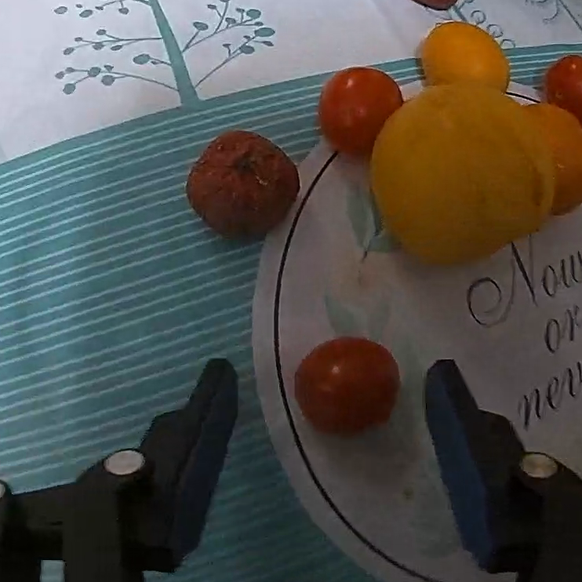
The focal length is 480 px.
Query: If the arm must stay on the far side of the big yellow citrus at 457,175 from the wrinkled dark red fruit at 243,184, which side of the big yellow citrus at 457,175 should it be on, left or right?
1) left 2) right
Result: 2) right
Query: A person facing the same way as the camera: which side of the wrinkled dark red fruit at 243,184 is the small red tomato at 345,384 on for them, right or left?
1) left 2) right
Result: 2) right
Query: From the camera's view, to catch the small red tomato at 345,384 before it topples sideways into the big yellow citrus at 457,175, put the support on its right or left side?
1) left 2) right
Result: 2) right
